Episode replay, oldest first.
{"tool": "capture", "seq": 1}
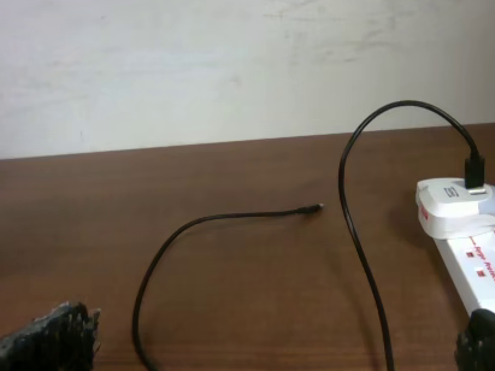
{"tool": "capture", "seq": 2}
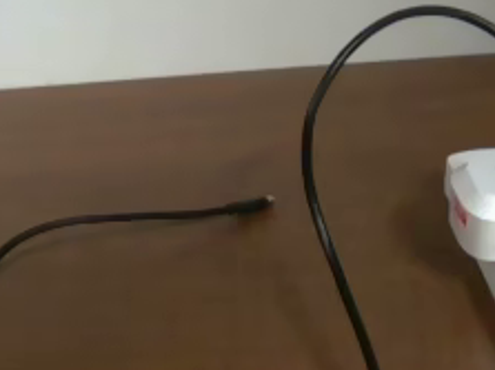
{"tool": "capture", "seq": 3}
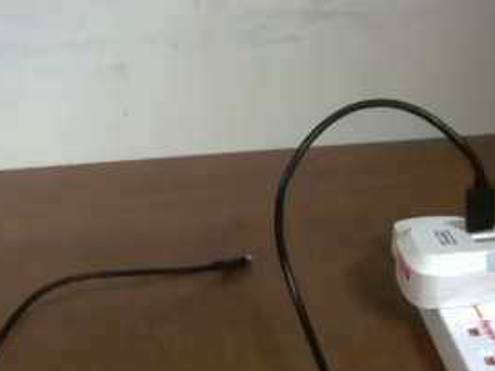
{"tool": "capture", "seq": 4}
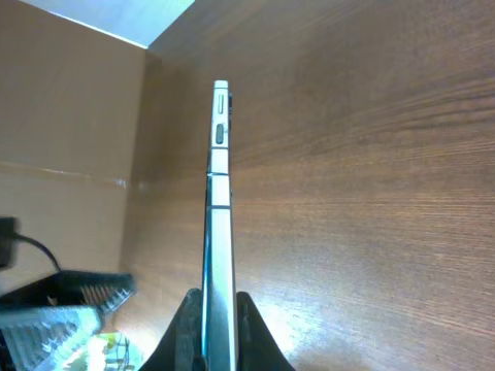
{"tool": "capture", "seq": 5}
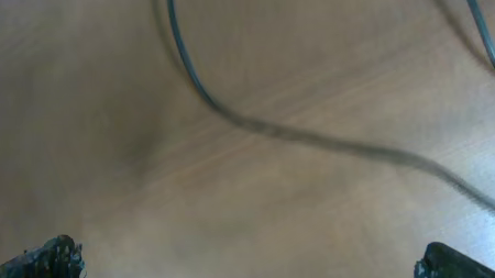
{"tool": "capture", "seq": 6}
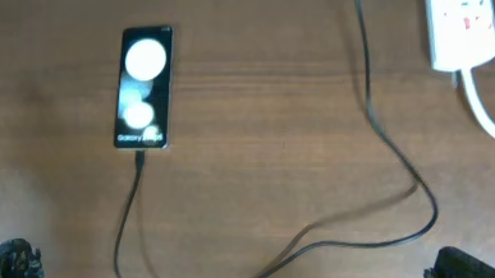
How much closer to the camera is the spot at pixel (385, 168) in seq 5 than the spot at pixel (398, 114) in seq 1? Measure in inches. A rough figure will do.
13
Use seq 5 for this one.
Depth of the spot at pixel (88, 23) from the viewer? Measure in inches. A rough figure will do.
13
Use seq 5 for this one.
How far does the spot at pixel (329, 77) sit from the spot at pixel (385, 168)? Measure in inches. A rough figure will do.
3
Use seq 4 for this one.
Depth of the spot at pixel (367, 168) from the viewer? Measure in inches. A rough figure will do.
15
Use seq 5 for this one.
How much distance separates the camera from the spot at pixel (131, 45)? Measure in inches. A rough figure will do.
12
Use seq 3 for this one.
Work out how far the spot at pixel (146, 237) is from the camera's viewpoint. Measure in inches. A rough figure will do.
19
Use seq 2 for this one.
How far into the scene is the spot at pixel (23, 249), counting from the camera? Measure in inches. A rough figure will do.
17
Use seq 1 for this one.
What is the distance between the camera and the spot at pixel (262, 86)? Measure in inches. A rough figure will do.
23
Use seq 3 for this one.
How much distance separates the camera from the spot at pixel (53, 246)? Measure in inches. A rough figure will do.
19
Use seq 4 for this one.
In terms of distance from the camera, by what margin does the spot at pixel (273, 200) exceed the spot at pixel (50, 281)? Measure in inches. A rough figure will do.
7
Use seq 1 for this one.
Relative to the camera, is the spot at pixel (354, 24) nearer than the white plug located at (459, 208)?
No.
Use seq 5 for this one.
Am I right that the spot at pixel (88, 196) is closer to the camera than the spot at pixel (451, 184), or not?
No.
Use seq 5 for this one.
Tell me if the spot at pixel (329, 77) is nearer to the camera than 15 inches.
Yes.
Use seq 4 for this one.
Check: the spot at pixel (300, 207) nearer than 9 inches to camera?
No.
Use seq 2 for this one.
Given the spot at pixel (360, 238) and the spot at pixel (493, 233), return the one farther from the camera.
spot at pixel (360, 238)
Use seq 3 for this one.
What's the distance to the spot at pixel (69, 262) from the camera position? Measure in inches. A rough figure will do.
18
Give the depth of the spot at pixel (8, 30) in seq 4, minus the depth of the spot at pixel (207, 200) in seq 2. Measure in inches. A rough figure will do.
12
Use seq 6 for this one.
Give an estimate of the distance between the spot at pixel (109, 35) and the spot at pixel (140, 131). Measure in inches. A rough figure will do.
6
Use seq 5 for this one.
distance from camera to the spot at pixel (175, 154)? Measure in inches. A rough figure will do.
12
